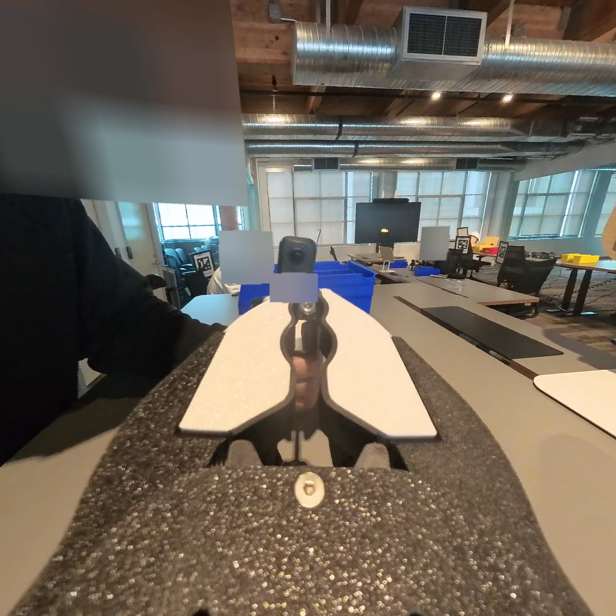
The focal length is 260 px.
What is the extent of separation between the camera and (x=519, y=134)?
4.528 metres

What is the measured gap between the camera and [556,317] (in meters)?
3.645

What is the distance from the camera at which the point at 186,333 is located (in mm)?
385

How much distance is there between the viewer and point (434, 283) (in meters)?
2.939

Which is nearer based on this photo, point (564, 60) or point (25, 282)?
point (25, 282)

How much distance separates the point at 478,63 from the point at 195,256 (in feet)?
10.175

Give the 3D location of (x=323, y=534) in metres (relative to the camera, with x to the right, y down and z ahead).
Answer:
(0.003, 0.038, 0.043)

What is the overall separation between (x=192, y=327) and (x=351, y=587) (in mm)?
397

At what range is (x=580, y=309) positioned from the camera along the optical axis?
12.176ft

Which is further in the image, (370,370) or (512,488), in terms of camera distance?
(370,370)

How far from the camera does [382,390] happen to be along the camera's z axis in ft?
0.236

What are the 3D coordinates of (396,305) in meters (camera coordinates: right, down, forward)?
(0.227, -0.006, 0.661)

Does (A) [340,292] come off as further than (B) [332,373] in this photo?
Yes

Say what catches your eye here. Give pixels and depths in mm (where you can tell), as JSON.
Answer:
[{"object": "small shiny nut", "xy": [308, 308]}, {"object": "black mat", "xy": [483, 333], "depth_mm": 480}]

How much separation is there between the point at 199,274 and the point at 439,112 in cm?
491.5

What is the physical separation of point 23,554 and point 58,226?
0.933 feet

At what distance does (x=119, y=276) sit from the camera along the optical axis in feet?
1.190

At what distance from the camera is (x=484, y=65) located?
7.313 ft
